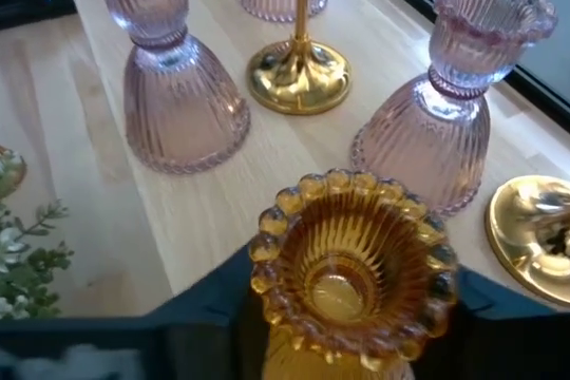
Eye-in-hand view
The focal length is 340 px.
How far do the fingertips need to slide left or right to match up with the slim brass candle stick holder located at (561, 238)? Answer: It comes to 10.2 cm to the right.
What forward distance along the gripper's axis separates the fingertips from the slim brass candle stick holder located at (561, 238)? Answer: Around 3.5 cm to go.
